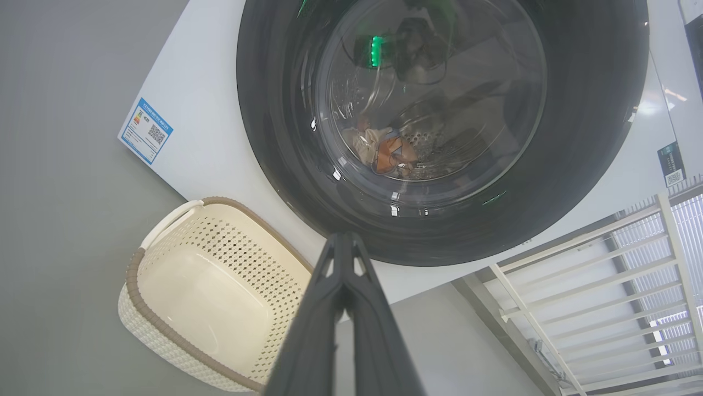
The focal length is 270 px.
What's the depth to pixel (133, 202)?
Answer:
Approx. 44.9 cm
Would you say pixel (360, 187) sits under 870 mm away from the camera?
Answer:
Yes
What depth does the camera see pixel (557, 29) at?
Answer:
Approx. 27.2 cm
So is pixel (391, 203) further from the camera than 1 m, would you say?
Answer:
No
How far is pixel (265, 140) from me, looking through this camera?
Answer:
Approx. 37.6 cm
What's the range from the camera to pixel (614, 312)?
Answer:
Approx. 141.9 cm
